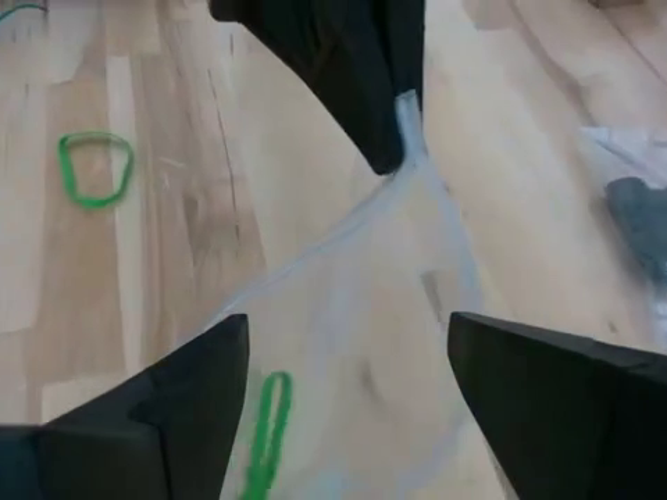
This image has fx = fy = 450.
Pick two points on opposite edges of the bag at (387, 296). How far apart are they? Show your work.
True span: about 15.1 cm
Edges: (227, 305), (478, 291)
Apparent span = sqrt((478 - 227)^2 + (305 - 291)^2) = 251 px
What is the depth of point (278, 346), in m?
0.253
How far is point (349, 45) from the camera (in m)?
0.122
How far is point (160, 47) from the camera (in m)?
0.359
